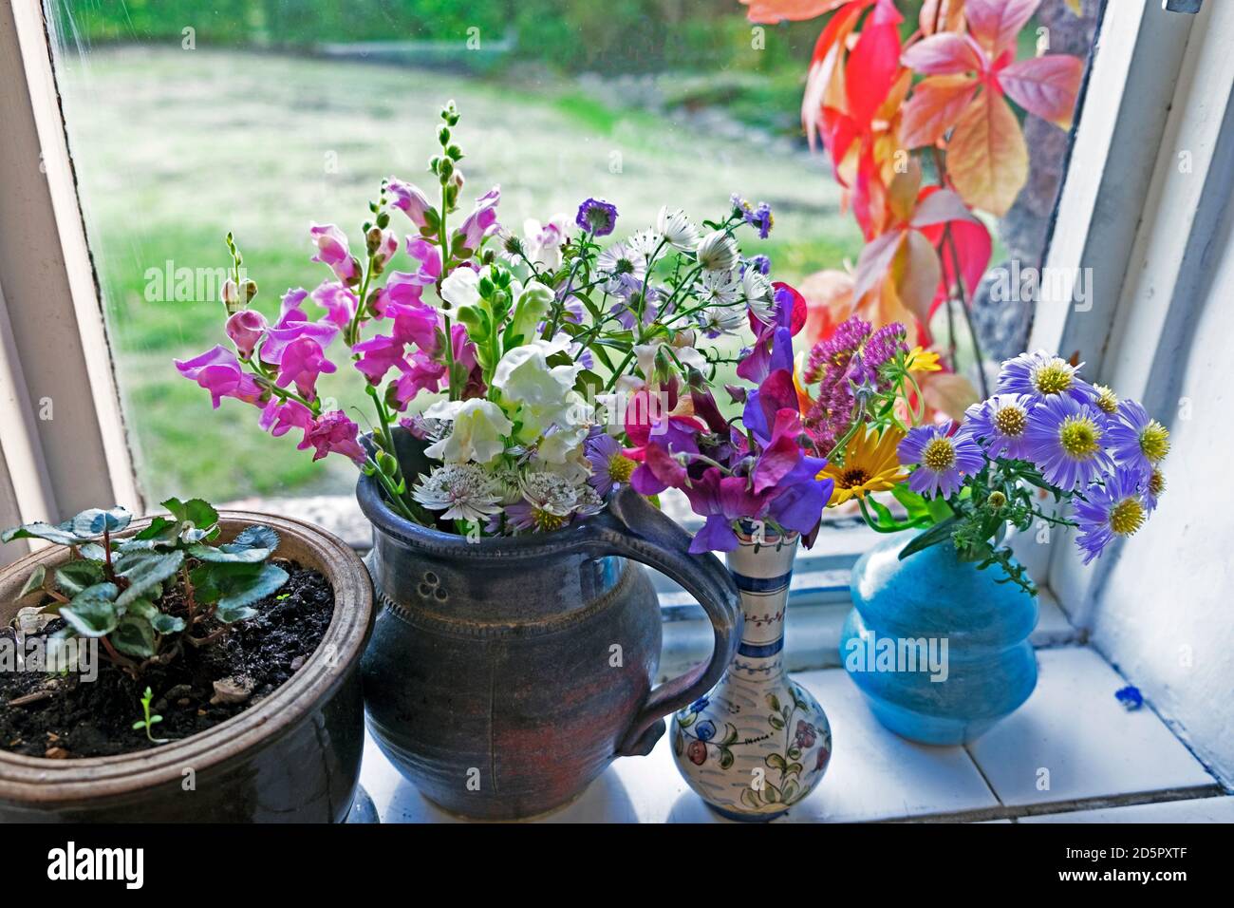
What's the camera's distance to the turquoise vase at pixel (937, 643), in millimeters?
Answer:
769 mm
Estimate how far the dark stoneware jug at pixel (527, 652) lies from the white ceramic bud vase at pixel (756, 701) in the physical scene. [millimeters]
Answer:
129 mm
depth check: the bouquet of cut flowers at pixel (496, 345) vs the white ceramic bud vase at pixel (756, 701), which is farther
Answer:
The white ceramic bud vase
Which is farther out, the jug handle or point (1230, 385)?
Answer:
Point (1230, 385)
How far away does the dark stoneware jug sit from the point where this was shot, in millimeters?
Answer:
676 mm
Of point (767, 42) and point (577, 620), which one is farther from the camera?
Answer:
Point (767, 42)
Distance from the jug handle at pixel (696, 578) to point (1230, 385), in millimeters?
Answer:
298 mm
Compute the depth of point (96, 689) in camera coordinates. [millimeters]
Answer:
645 mm
